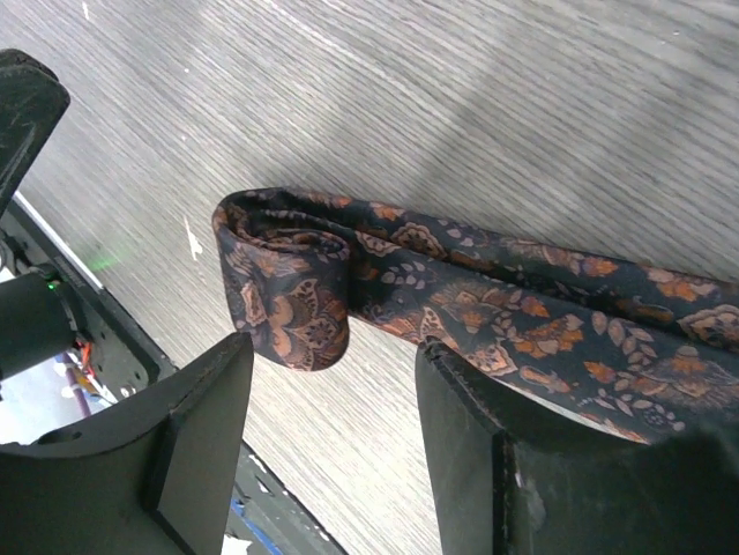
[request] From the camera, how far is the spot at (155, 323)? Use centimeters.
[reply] 30.3 cm.
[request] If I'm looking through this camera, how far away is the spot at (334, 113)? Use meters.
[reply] 0.172 m or so.
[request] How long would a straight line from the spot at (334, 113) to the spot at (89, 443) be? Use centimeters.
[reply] 13.6 cm or so.
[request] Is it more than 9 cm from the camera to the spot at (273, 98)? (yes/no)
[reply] Yes
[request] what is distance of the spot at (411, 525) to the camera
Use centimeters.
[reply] Depth: 22.9 cm.
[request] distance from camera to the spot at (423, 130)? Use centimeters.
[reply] That's 15.6 cm.
